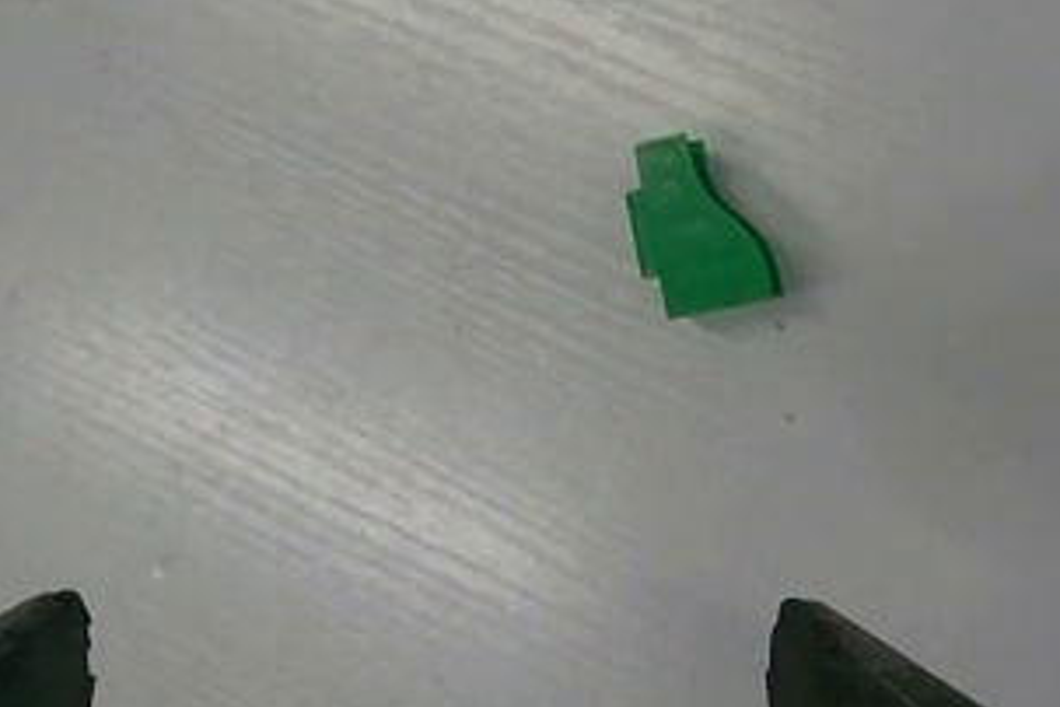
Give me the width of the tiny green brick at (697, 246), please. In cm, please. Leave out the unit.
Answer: 1.8
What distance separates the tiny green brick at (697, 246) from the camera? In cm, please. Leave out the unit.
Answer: 24.1
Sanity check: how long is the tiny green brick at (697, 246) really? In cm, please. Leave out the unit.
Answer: 3.3
